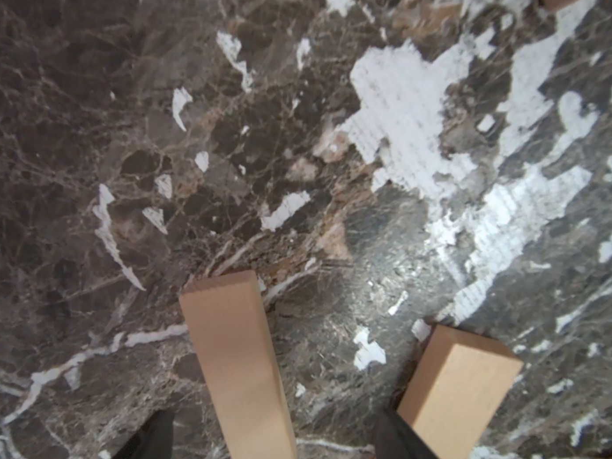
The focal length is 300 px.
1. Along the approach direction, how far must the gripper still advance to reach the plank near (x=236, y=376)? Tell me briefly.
The approach depth from the fingertips to the plank near (x=236, y=376) is about 2.5cm.
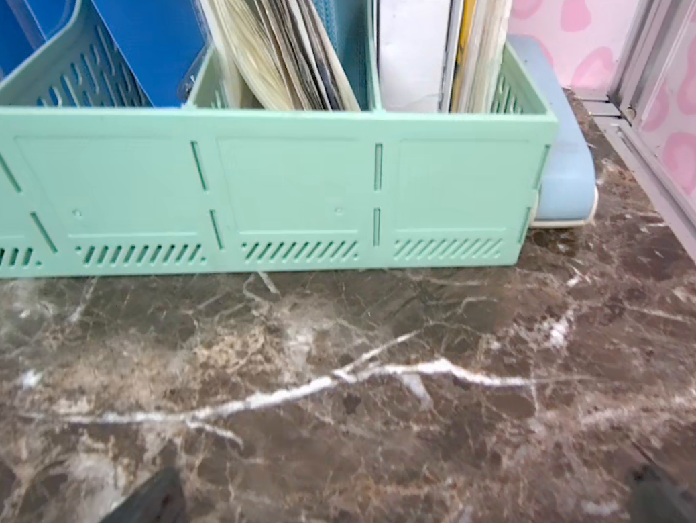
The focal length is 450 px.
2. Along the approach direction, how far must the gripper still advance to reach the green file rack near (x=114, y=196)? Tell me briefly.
The approach depth from the fingertips to the green file rack near (x=114, y=196) is about 13.2cm.
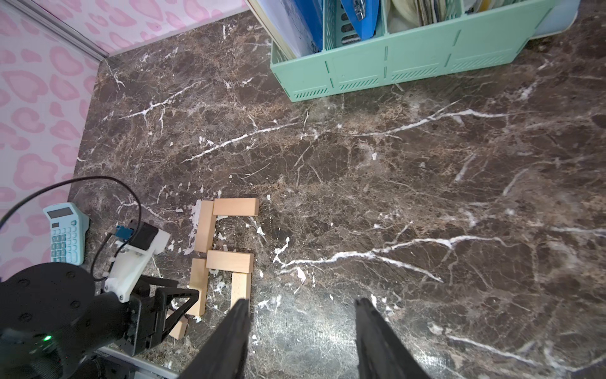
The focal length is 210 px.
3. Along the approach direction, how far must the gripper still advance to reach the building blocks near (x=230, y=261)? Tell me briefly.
The approach depth from the fingertips to the building blocks near (x=230, y=261) is about 21.6cm.
